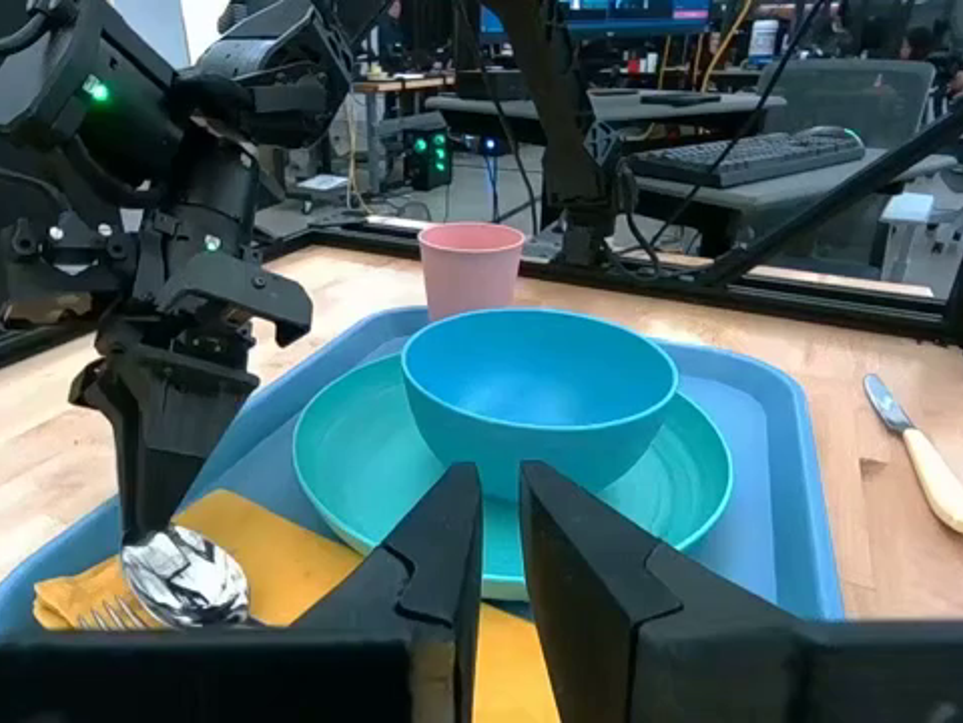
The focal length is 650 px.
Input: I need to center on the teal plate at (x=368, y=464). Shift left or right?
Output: From what I can see, left.
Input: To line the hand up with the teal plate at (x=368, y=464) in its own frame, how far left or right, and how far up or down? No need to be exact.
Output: Move the gripper 5 centimeters to the left and 14 centimeters down.
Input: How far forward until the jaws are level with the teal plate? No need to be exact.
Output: 27 centimeters in the pointing direction.
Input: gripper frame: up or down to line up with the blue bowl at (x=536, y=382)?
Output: In gripper coordinates, pointing straight at the blue bowl at (x=536, y=382) requires the gripper to move down.
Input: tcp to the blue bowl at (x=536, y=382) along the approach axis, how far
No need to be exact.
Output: 30 centimeters from the fingertips.
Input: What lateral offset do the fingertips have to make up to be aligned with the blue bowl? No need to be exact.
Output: Something like 6 centimeters to the right.
